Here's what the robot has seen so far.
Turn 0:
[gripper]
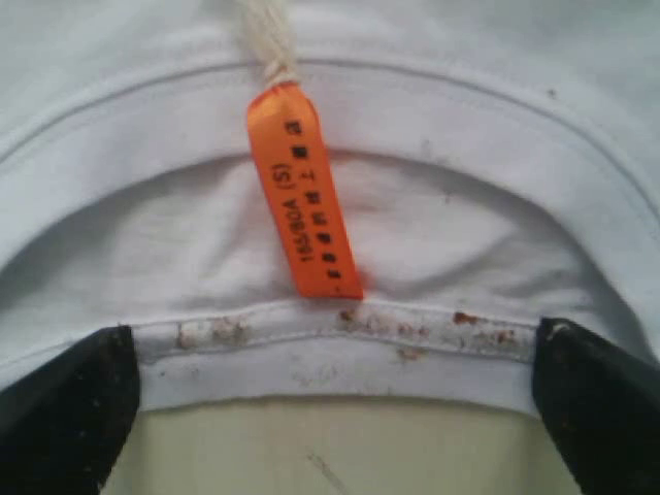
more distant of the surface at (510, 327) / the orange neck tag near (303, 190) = surface at (510, 327)
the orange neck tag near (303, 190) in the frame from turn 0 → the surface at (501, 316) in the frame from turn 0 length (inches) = 2.3
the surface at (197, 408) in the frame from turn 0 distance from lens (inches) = 5.1
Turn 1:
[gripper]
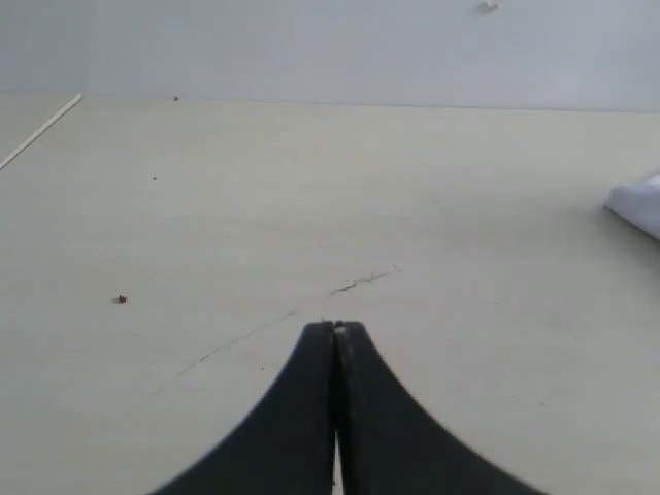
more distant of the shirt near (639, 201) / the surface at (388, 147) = surface at (388, 147)
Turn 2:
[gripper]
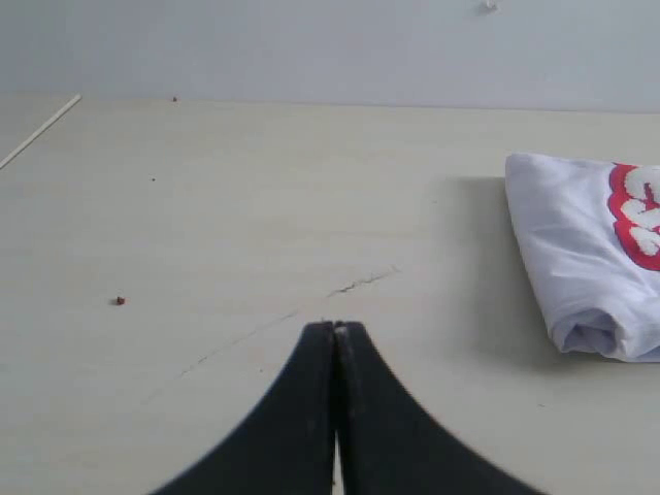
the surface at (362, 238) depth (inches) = 17.2
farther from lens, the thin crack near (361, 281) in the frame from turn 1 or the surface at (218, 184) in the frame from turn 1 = surface at (218, 184) in the frame from turn 1
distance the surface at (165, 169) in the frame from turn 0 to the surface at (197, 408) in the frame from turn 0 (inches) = 2.5
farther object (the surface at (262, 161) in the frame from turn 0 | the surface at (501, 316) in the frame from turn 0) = surface at (501, 316) in the frame from turn 0
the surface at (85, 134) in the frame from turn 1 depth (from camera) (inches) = 23.1
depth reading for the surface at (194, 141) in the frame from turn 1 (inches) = 22.7
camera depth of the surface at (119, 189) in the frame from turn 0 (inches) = 4.2
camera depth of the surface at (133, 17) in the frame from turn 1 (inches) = 23.8
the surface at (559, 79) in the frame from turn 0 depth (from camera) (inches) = 4.1
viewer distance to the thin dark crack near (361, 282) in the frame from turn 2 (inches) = 15.4
